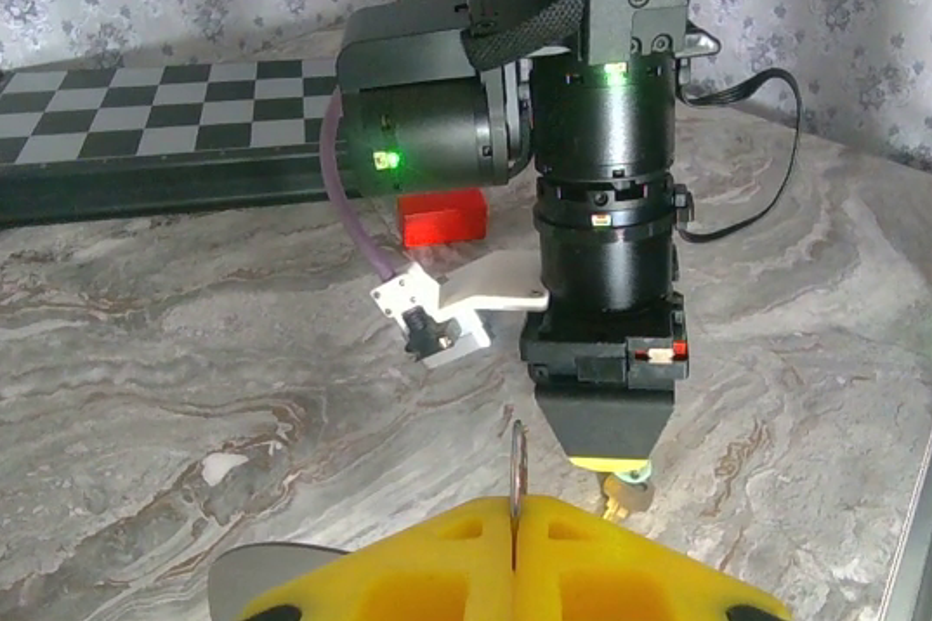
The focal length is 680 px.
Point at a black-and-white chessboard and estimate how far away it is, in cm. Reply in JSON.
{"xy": [124, 141], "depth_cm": 50.0}
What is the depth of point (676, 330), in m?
0.27
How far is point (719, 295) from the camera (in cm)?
46.4
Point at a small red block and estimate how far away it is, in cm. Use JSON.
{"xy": [445, 215], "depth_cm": 47.7}
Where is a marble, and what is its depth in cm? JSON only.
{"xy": [177, 389], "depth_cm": 37.8}
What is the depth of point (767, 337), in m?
0.43
